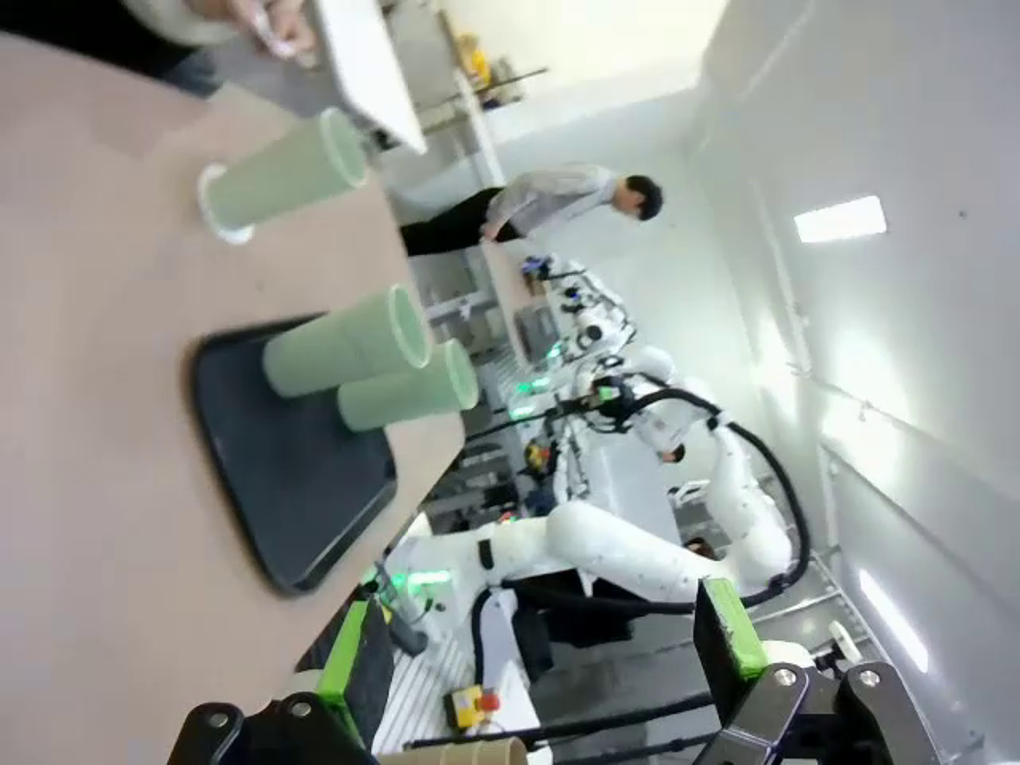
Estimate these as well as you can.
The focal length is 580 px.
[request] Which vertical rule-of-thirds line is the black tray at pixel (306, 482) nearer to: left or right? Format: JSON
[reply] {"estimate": "left"}
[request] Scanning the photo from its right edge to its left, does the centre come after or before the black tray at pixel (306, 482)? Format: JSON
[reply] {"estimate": "before"}
